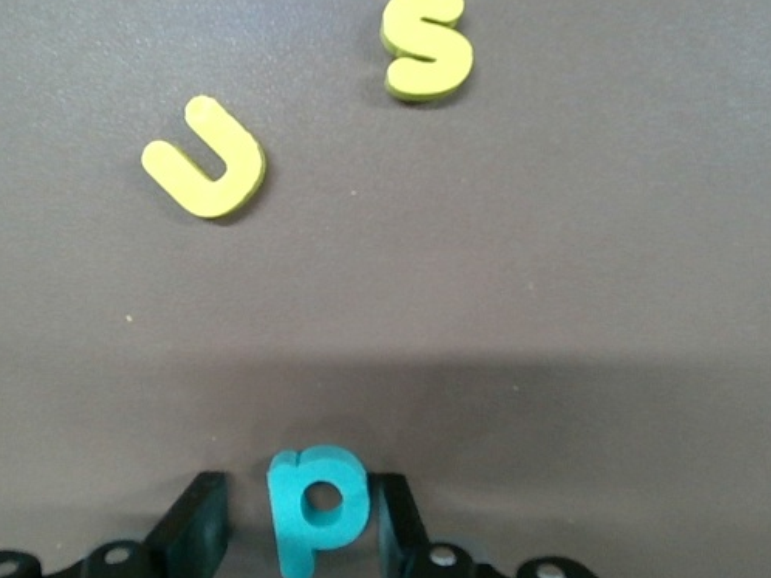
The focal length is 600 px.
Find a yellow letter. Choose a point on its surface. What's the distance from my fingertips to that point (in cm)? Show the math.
Where the fingertips would meet: pixel (303, 504), depth ~ 16.4 cm
Yellow letter: pixel (434, 62), depth ~ 13.7 cm
Ahead = object depth - fingertip depth = 13.7 - 16.4 = -2.7 cm
Right of the fingertips ~ 3.2 cm
Down from the fingertips ~ -11.1 cm
Total distance = sqrt(ahead**2 + right**2 + down**2) = sqrt((-2.7)**2 + 3.2**2 + (-11.1)**2) = 11.9 cm
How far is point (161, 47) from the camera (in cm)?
14.4
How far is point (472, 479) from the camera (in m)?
0.155
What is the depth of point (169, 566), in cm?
11.7
